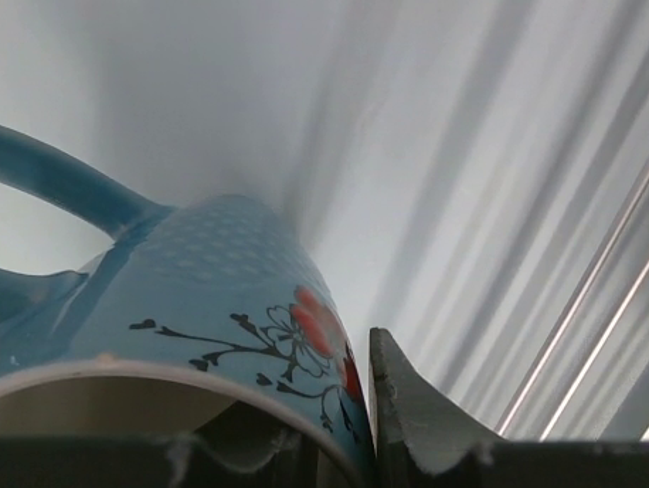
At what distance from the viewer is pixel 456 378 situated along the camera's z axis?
0.740ft

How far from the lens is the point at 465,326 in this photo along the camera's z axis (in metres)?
0.22

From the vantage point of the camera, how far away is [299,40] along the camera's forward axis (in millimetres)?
175

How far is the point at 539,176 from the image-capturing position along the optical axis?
0.19 meters

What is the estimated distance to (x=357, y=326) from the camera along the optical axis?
0.21m

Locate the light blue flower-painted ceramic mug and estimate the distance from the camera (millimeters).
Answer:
(199, 305), 96 millimeters

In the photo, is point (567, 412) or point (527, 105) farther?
point (567, 412)

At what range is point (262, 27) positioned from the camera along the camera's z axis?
17.3 centimetres

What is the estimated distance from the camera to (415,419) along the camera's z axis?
0.275ft

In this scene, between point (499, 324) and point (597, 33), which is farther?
point (499, 324)

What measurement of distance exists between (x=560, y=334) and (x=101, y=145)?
0.18m

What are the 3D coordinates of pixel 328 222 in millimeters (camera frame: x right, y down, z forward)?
(1, -8, 198)

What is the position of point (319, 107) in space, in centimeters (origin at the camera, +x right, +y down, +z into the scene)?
(-0.1, -4.4, 18.3)

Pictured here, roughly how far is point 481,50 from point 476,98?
1.5 centimetres

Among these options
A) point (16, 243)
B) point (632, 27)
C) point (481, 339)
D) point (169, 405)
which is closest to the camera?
point (169, 405)

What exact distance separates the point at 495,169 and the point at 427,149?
0.084ft

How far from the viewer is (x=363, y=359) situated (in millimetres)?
219

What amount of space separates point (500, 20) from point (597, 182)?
0.220 feet
